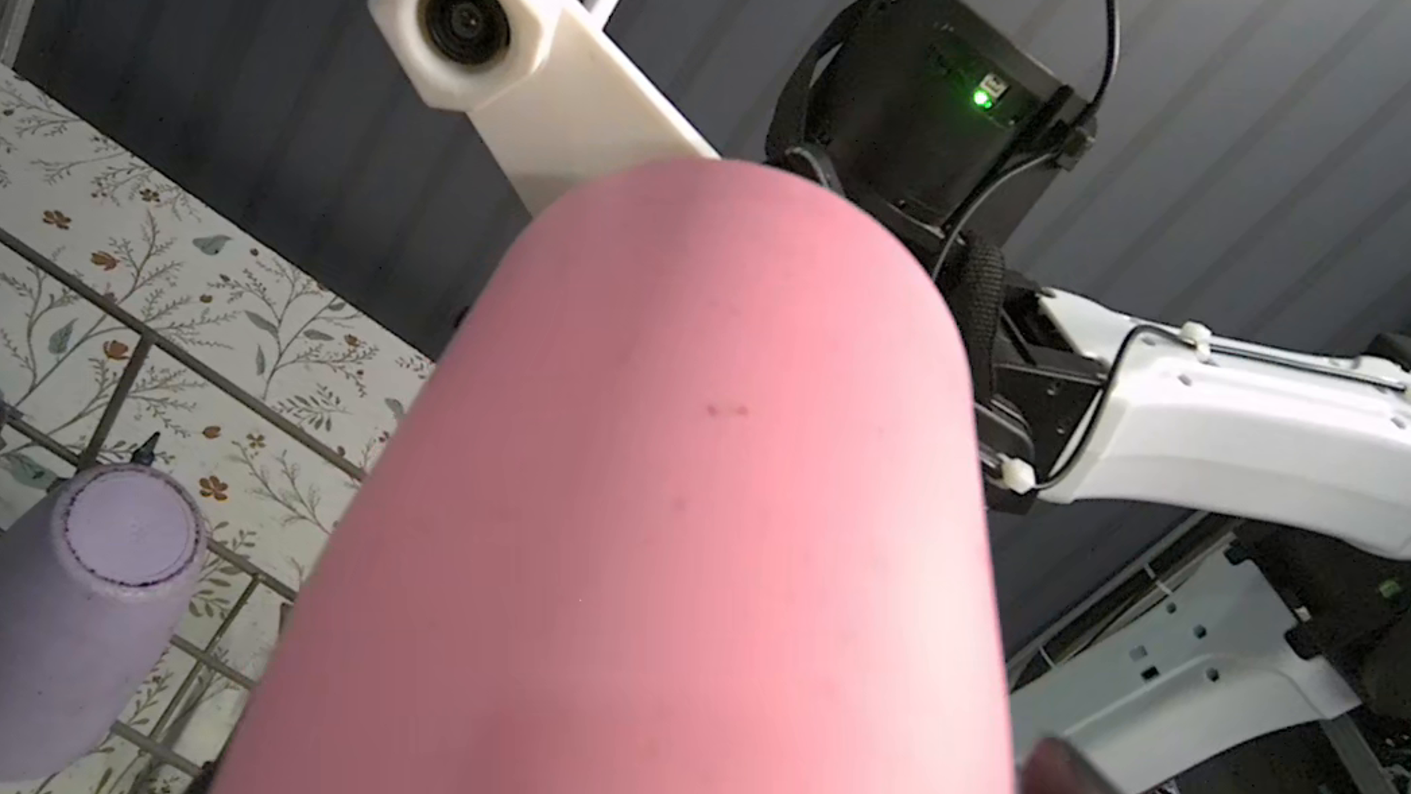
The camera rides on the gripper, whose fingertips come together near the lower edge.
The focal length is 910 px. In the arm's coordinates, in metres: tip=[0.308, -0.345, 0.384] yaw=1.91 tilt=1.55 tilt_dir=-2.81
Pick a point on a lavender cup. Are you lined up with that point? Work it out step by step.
Lavender cup: pixel (66, 628)
Going straight down, the gripper lands: below the image
Gap right in the image ≈ -0.083 m
Gap up in the image ≈ 0.155 m
Image right, in the arm's axes = (cos(yaw), sin(yaw)) = (cos(1.91), sin(1.91)) = (-0.333, 0.943)
Image up, in the arm's axes = (-sin(yaw), cos(yaw)) = (-0.943, -0.333)
Move = gap right × image right + gap up × image up = -0.083 × (-0.333, 0.943) + 0.155 × (-0.943, -0.333) = (-0.119, -0.130) m
Goal = tip + move = (0.308, -0.345) + (-0.119, -0.130) = (0.189, -0.475) m
Length of the move = √((-0.119)² + (-0.130)²) = 0.176 m
Lined up (within 0.02 m)? 0.176 ≥ 0.02, so no
